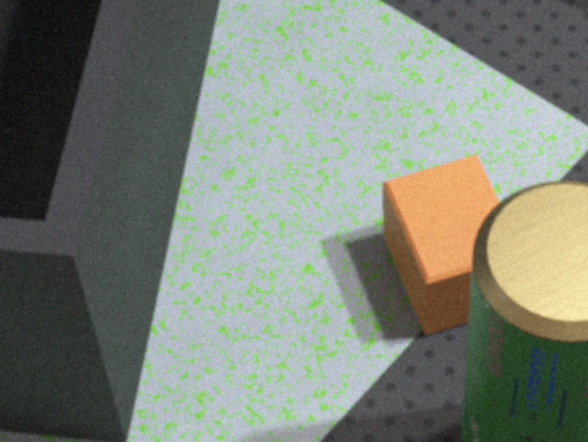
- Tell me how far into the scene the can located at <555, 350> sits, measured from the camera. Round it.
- approximately 49cm
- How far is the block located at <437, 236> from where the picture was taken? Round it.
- approximately 61cm
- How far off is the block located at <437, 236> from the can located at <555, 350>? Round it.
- approximately 13cm
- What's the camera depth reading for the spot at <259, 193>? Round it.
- approximately 67cm
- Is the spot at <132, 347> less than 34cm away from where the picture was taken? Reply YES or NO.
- NO
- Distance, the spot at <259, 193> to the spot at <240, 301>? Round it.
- approximately 5cm
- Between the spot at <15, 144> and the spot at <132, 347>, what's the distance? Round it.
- approximately 12cm
